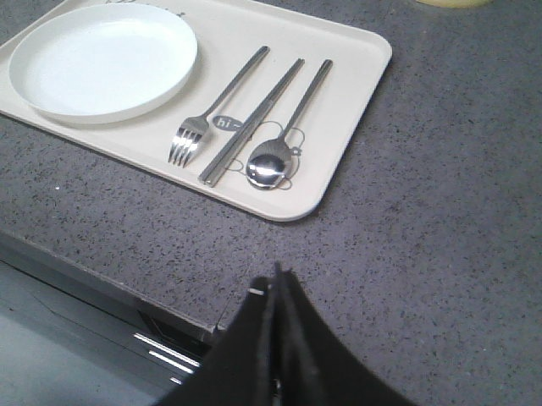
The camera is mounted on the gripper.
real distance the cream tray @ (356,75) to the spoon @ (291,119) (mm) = 101
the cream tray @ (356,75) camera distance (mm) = 435
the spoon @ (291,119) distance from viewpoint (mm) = 386
